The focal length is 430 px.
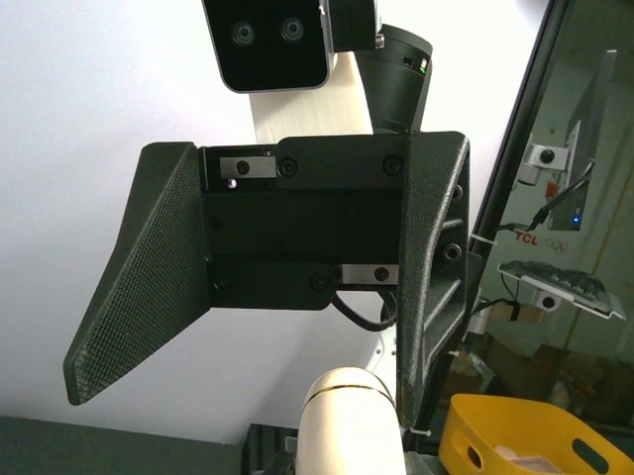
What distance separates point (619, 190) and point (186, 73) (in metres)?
2.891

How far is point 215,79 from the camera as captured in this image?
64.0 cm

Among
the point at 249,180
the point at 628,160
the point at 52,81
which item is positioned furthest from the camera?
the point at 628,160

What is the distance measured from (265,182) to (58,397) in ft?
2.332

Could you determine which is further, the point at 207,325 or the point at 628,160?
the point at 628,160

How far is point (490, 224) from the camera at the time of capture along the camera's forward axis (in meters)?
0.711

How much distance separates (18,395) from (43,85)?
46.4 centimetres

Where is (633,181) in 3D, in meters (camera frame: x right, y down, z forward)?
(2.027, -0.360, 2.590)

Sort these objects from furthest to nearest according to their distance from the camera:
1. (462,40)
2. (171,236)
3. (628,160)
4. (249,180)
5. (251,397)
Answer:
(628,160)
(251,397)
(462,40)
(249,180)
(171,236)

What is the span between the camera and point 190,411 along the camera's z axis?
732 millimetres

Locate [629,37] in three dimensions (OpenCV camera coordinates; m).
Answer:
(1.858, -1.196, 2.406)

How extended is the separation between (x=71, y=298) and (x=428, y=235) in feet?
2.269

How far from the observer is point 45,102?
2.033 feet

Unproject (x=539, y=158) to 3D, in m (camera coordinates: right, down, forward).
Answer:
(0.368, -0.130, 0.684)

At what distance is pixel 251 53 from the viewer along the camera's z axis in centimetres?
16.0

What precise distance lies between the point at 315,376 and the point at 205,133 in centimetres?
44.0

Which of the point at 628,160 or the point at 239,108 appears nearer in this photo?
the point at 239,108

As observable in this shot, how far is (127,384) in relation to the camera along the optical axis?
0.709 metres

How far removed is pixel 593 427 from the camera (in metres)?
2.923

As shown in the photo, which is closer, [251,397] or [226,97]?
[226,97]

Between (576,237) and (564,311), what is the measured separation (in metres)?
0.512

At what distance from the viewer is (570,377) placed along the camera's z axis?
2866 mm

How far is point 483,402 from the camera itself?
2.610 feet
